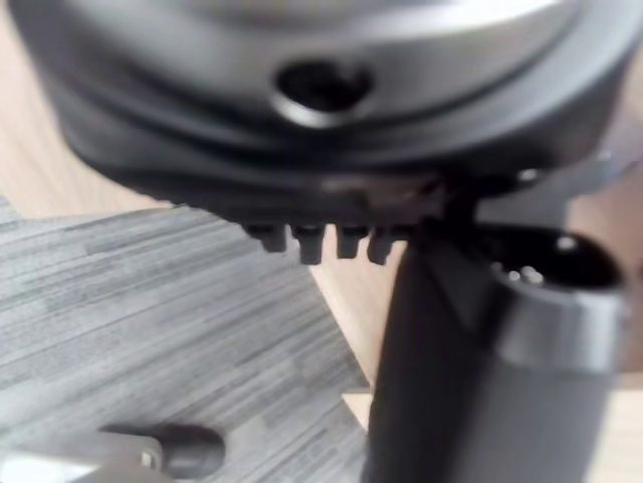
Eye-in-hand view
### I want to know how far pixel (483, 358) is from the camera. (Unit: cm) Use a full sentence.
The depth of pixel (483, 358) is 4.7 centimetres.

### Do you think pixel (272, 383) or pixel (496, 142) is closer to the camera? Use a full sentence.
Between pixel (496, 142) and pixel (272, 383), the nearer to the camera turns out to be pixel (496, 142).

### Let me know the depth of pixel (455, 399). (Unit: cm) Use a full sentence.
Pixel (455, 399) lies at roughly 5.2 centimetres from the camera.

